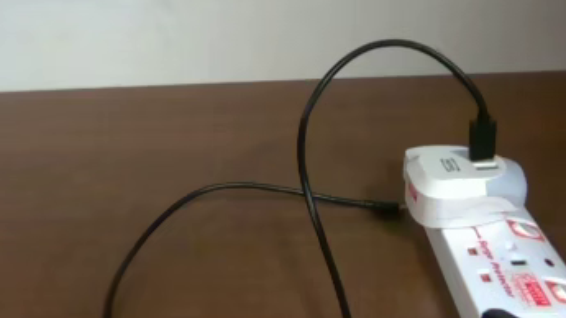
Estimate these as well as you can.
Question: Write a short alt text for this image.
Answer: Black cables plugged into a white adapter on a power strip on a brown surface.

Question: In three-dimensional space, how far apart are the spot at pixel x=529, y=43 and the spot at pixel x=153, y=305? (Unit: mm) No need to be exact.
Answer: 515 millimetres

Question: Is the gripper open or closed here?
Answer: The gripper can't be clearly made out in this photo, so there's no telling whether it is open or closed.

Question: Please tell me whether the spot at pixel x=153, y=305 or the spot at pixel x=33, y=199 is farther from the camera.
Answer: the spot at pixel x=33, y=199

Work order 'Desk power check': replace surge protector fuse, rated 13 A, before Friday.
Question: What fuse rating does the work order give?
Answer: The work order gives a fuse rating of 13 A.

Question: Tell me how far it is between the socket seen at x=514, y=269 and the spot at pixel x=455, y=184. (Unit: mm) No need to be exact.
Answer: 59 millimetres

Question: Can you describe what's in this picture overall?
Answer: A white power strip with red markings lies on a dark brown wooden surface, with a white plug or adapter at its far end. Two black cables run from the adapter and cross each other on the left. Behind the surface is a plain pale area that looks like a wall.

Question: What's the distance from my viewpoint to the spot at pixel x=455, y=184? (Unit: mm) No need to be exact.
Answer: 347 millimetres

